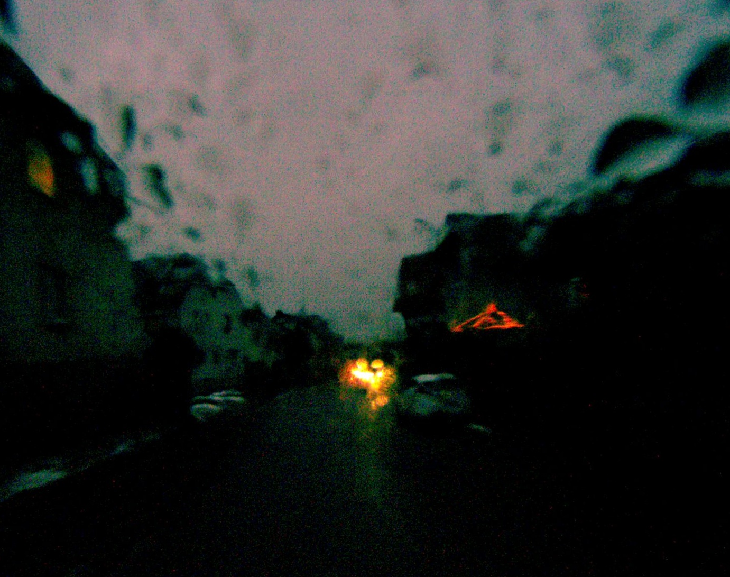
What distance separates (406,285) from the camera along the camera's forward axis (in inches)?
1963

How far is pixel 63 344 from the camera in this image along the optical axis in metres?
11.0

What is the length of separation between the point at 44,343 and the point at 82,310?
248 centimetres

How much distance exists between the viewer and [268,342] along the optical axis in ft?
184

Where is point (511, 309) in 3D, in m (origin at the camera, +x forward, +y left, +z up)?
(31.24, -8.83, -1.39)

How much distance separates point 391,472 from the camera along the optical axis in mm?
8112

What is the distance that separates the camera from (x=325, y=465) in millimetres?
8763

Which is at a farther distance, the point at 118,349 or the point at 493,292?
the point at 493,292

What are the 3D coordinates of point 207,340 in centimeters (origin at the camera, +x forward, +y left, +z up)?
(3417, 1148, -365)

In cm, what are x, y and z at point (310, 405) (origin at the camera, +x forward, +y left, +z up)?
(2667, 300, -654)

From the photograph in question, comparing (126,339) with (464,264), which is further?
(464,264)

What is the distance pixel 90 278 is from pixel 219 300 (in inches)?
921

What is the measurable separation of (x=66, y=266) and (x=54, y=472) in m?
6.53

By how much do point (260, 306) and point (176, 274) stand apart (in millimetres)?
28202

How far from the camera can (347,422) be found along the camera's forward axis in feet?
55.0

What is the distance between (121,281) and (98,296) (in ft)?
7.75

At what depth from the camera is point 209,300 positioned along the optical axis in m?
35.2

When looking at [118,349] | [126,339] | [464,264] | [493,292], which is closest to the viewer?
[118,349]

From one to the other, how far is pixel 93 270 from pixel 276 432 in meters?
7.23

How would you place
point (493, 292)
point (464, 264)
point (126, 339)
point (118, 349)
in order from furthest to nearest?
point (464, 264) → point (493, 292) → point (126, 339) → point (118, 349)

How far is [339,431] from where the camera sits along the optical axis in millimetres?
13952

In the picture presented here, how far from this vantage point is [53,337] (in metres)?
10.6
